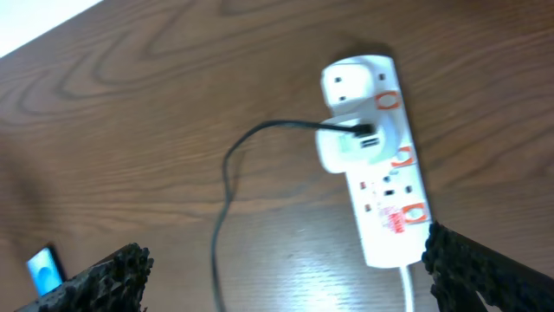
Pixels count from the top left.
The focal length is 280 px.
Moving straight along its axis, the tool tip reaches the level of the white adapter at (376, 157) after 0.146 meters.
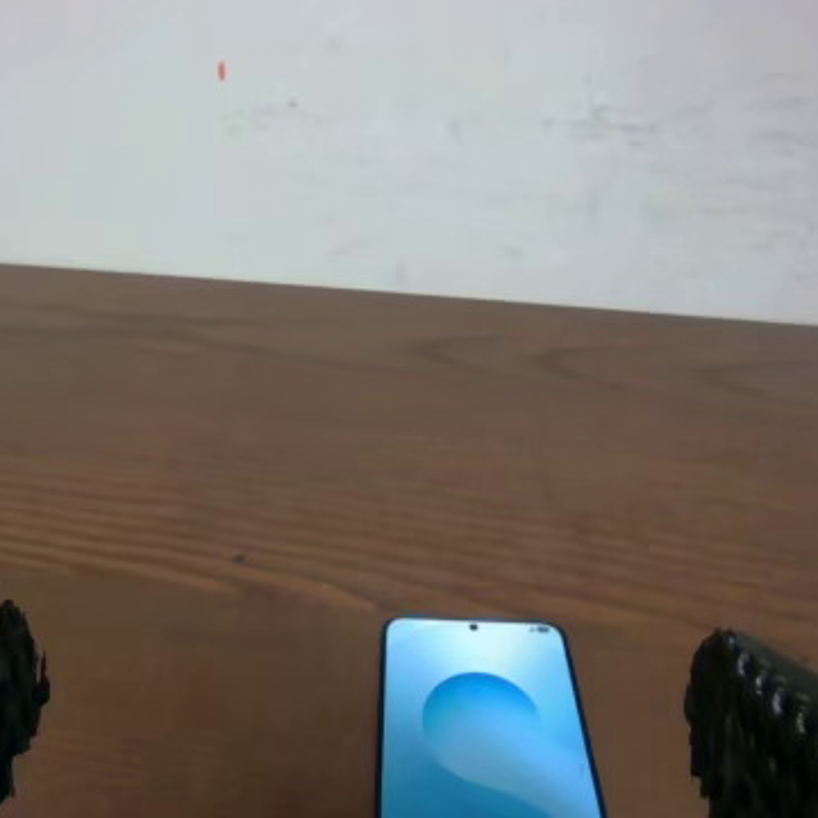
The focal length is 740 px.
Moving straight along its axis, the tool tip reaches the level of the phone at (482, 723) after 0.117 meters.
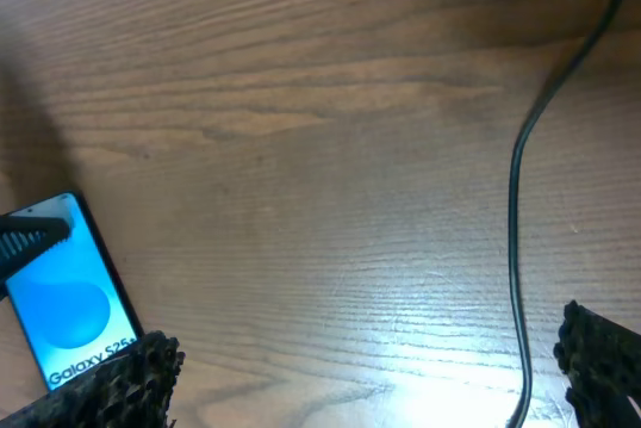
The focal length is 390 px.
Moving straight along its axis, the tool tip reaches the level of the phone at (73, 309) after 0.178 meters.
